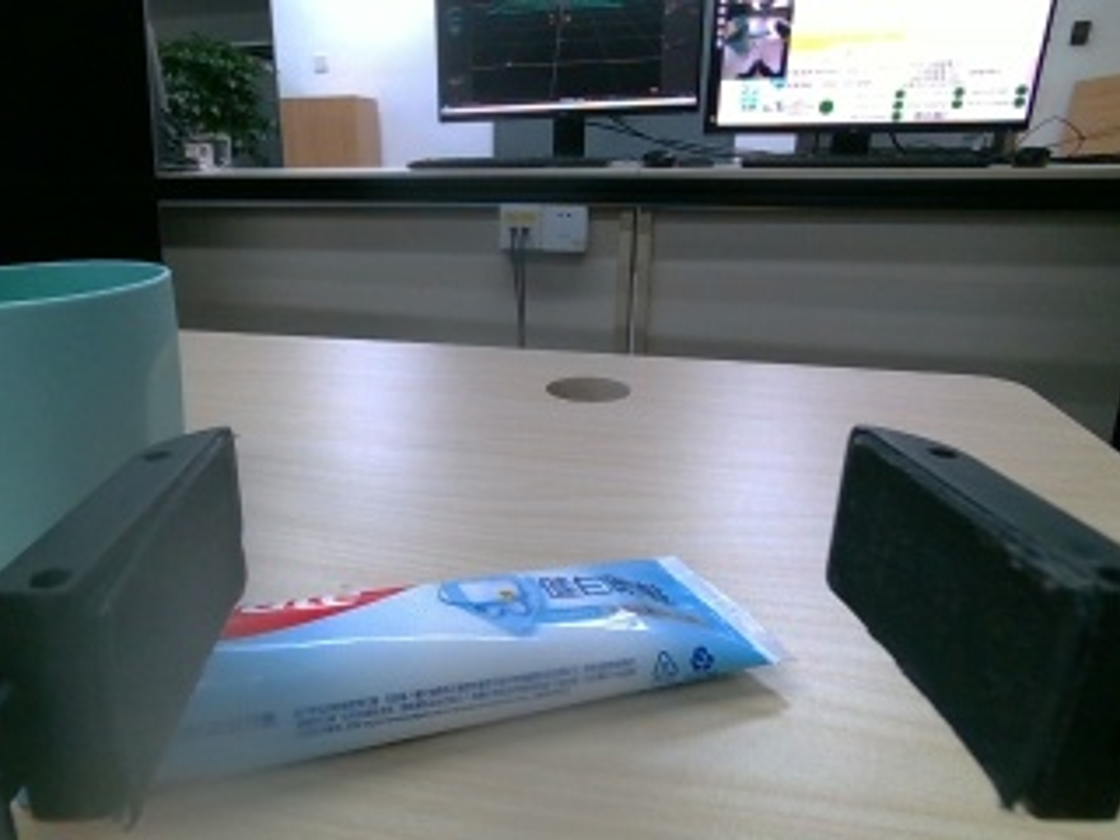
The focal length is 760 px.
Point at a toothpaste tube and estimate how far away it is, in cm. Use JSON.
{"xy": [341, 673], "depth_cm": 17.3}
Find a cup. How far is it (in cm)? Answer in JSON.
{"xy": [22, 355], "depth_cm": 20.1}
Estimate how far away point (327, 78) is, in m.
2.929
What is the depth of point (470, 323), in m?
1.547
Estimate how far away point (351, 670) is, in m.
0.174
